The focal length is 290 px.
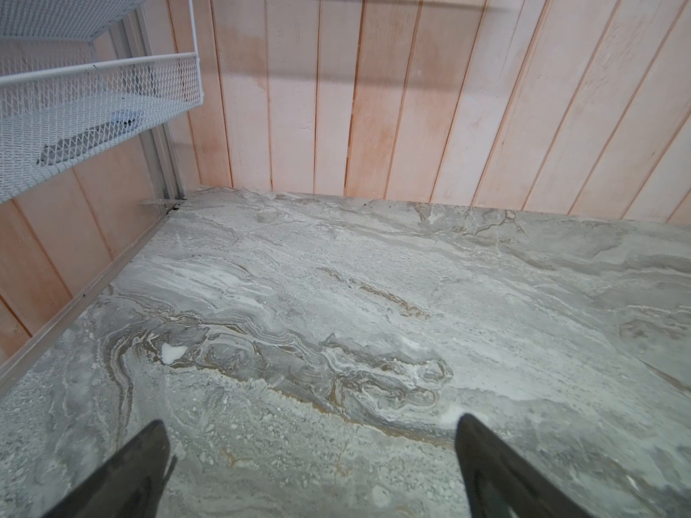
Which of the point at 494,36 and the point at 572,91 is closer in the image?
the point at 494,36

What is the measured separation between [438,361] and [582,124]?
15.36 inches

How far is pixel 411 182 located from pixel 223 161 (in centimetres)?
30.2

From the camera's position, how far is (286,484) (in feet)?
0.549

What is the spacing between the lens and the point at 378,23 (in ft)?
1.221

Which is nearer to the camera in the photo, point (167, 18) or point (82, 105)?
point (82, 105)

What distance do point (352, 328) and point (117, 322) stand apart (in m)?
0.212

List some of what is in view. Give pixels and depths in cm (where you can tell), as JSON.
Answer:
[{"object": "smooth grey-veined marble tabletop", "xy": [353, 278], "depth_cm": 32.1}, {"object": "white mesh rack", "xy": [39, 112]}]

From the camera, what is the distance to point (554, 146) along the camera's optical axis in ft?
1.477

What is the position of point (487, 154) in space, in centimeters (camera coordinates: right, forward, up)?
(20.2, 45.4, 14.0)

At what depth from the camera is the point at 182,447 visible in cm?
17.2

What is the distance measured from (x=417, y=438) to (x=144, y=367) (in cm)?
20.9

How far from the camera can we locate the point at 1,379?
22.7 centimetres

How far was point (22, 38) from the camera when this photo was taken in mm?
220

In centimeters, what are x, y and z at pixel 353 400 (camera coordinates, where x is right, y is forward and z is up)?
(0.4, 21.4, -9.8)

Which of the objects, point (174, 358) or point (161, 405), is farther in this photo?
point (174, 358)

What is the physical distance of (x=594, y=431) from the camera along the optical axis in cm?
22.2

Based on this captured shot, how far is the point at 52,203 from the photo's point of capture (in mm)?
275
